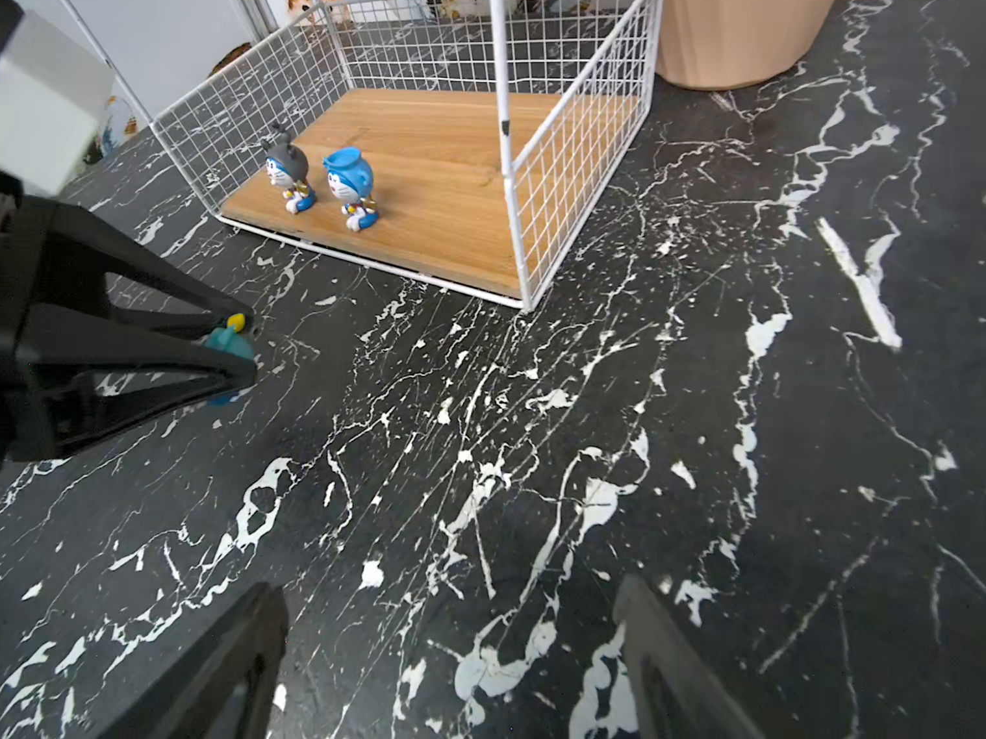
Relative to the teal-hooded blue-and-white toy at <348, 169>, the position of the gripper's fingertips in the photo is lower.
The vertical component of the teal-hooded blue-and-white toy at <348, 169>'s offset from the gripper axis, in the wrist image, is 6 cm up.
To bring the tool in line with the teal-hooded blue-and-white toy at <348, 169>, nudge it left.
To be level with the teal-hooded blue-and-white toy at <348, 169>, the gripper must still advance 23 cm.
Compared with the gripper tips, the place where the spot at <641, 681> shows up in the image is lower.
